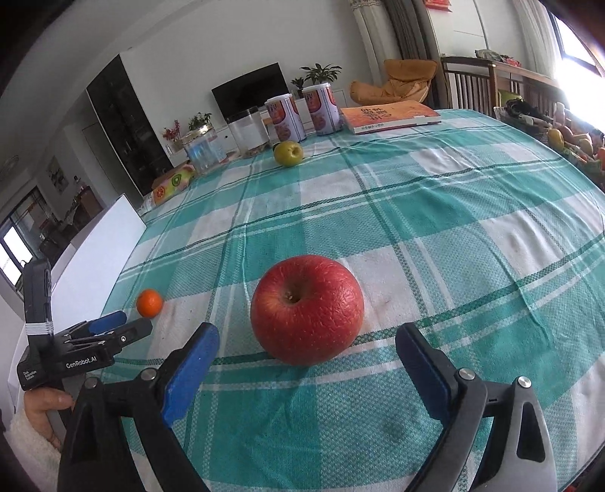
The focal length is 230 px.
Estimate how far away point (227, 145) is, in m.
2.500
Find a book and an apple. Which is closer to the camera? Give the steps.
Book: at (362, 120), depth ≈ 41.3 cm
Apple: at (307, 303), depth ≈ 11.3 cm
Compare the depths: 11.3 < 41.3
Answer: apple
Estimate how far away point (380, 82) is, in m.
1.930
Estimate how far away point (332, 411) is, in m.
0.115
